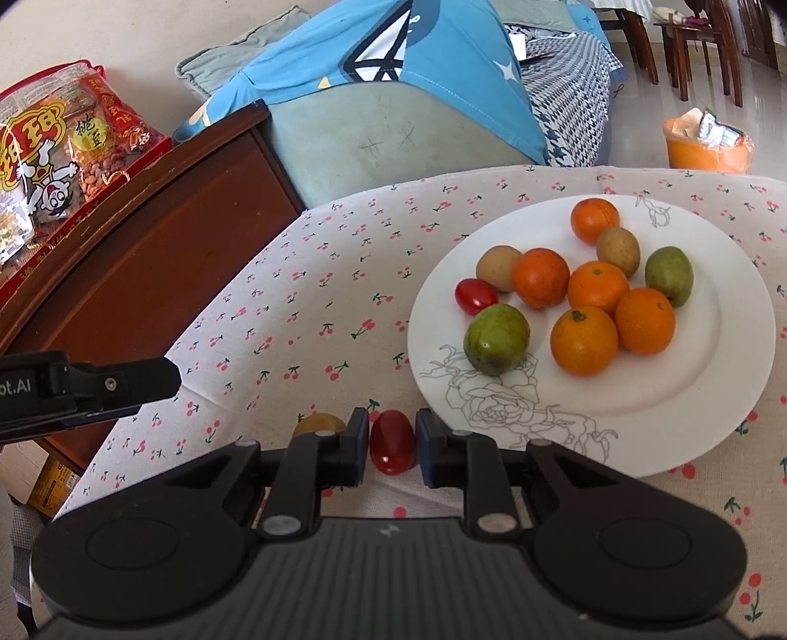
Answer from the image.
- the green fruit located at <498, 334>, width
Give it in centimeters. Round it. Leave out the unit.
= 3
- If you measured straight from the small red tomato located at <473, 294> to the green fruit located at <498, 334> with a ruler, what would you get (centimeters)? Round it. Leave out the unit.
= 4
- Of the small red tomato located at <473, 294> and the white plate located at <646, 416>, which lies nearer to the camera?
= white plate
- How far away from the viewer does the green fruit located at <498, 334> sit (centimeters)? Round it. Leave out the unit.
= 15
